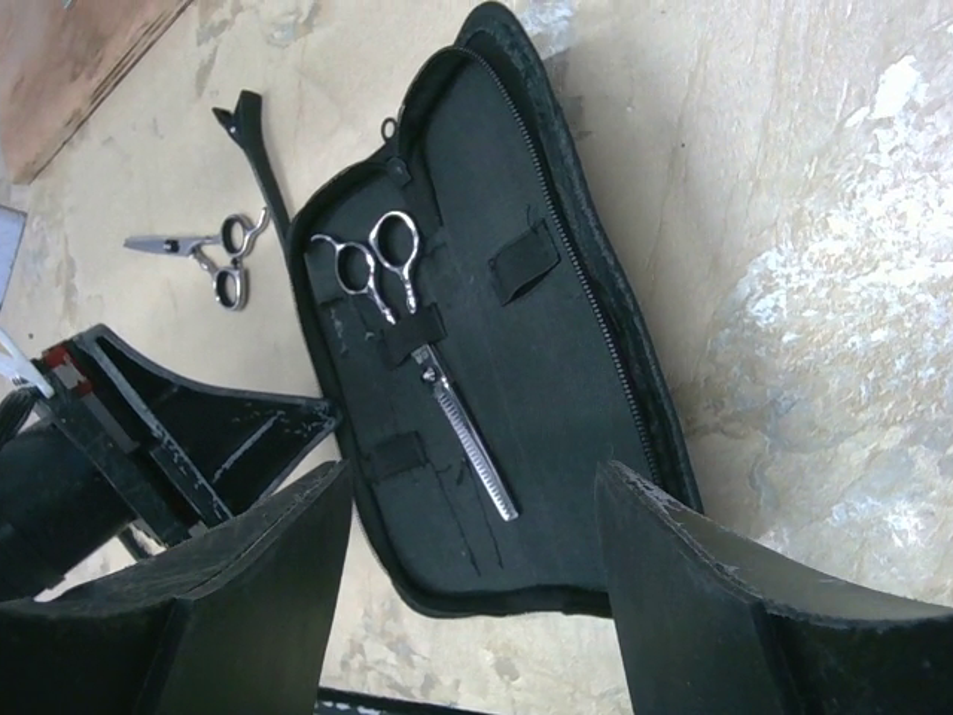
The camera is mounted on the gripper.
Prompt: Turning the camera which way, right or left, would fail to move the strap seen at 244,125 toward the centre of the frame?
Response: right

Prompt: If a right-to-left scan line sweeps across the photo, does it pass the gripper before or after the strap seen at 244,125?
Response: before

